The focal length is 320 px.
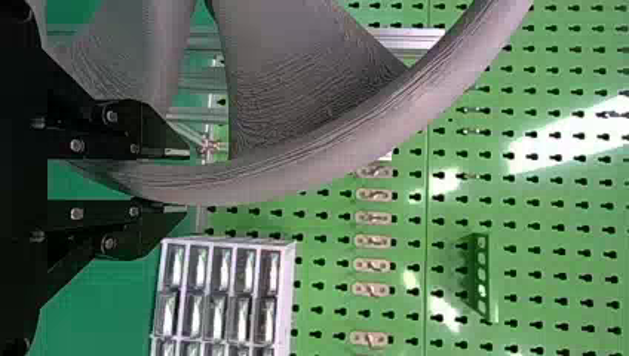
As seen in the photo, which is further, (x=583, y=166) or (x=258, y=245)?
(x=583, y=166)

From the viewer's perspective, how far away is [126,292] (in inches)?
18.90

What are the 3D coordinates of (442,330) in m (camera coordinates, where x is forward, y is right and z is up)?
(0.651, 0.259, -0.305)

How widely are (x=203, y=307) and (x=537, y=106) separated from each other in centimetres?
79.3

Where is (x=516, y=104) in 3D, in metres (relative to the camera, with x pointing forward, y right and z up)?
(0.703, 0.444, 0.170)

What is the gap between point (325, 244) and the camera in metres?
0.688

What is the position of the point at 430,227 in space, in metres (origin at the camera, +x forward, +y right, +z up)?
(0.681, 0.244, -0.099)

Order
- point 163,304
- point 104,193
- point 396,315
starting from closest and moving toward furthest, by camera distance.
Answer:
point 104,193
point 163,304
point 396,315

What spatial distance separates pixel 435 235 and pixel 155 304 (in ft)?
1.830

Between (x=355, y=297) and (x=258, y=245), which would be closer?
(x=258, y=245)

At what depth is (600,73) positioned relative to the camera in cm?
70.2

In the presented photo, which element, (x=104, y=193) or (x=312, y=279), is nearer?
(x=104, y=193)

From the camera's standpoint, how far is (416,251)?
675 mm

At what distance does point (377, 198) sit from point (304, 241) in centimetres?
18.2

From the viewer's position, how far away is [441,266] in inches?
26.53

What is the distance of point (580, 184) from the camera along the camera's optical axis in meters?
0.673

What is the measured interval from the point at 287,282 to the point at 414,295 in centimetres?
27.2

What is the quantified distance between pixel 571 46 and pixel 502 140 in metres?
0.271

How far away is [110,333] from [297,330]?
0.348 meters

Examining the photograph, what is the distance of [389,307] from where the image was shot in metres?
0.662

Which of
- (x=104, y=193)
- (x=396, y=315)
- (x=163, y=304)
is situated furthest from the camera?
(x=396, y=315)

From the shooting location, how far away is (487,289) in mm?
600

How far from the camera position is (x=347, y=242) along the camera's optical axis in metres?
0.697
